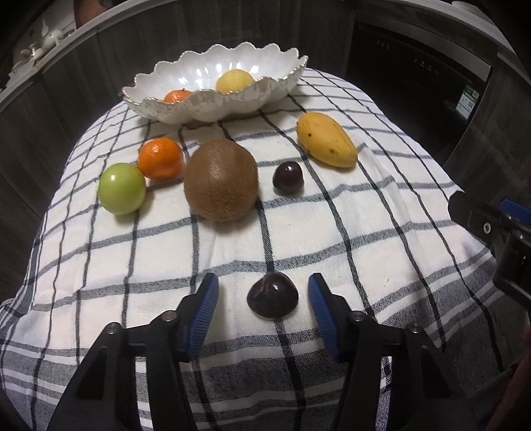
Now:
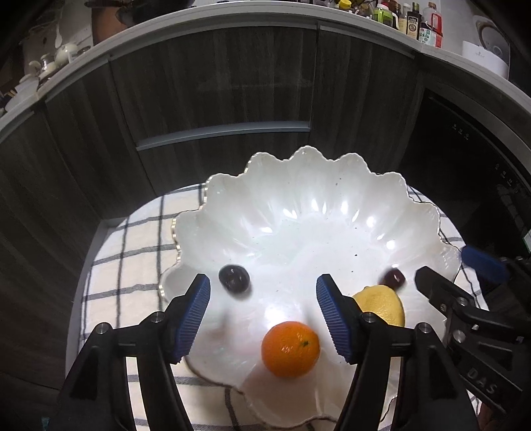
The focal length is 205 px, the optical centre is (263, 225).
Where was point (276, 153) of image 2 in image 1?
hidden
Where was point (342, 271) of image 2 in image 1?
hidden
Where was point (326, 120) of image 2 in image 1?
hidden
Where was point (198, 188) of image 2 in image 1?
hidden
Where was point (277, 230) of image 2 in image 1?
[197, 89]
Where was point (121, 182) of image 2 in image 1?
hidden
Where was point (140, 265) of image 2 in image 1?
[116, 123]
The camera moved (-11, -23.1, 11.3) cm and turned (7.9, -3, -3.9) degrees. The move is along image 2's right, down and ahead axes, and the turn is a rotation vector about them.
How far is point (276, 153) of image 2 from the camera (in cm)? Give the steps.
In image 1: hidden, so can't triangulate
Depth: about 66.2 cm
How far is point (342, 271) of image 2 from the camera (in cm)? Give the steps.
In image 1: hidden, so can't triangulate
Depth: about 20.7 cm
